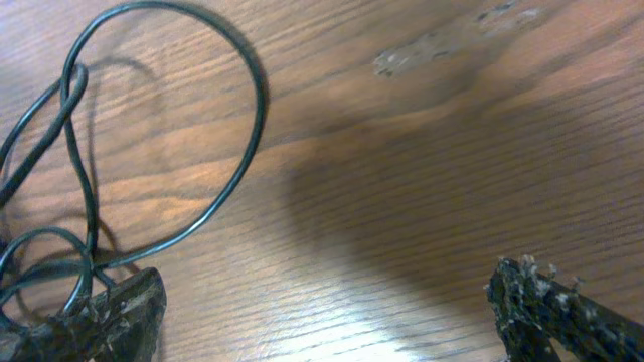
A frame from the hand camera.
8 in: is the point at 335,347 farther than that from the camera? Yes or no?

no

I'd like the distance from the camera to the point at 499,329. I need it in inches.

3.4

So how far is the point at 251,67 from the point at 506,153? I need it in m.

0.142

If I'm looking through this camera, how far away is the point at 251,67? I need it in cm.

18.9

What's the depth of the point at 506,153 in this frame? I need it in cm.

15.0

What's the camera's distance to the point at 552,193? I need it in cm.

14.2

